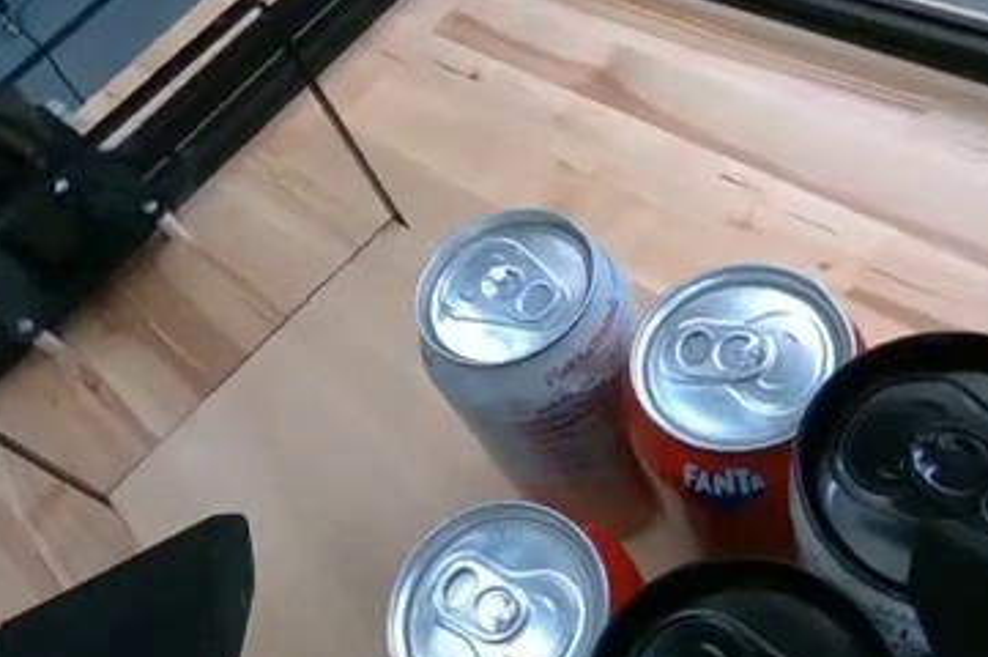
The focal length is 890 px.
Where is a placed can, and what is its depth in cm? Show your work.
Pixel: (743, 343)
Endpoints: (690, 529), (768, 266)
Size in the image = √((768 − 690)² + (529 − 266)²) = 274 px
Actual size ≈ 7.1 cm
Distance = focal length × actual size ÷ size in the image = 890 × 7.1 ÷ 274 = 23.1 cm
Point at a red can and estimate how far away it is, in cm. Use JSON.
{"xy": [518, 578], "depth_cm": 21.0}
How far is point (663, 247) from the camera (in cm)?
45.4
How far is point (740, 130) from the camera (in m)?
0.477
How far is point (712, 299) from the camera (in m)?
0.232
